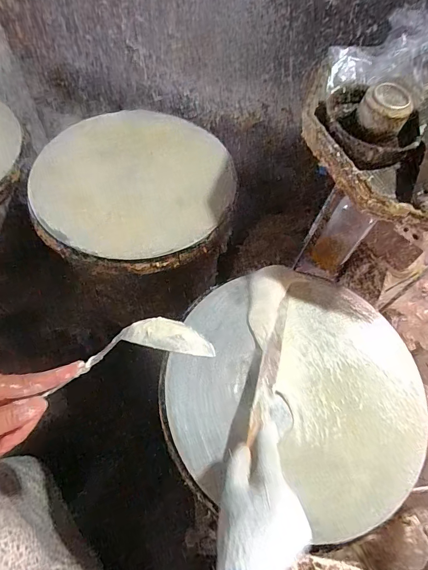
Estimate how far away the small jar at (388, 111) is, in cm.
49.0
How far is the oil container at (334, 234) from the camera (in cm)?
73.8
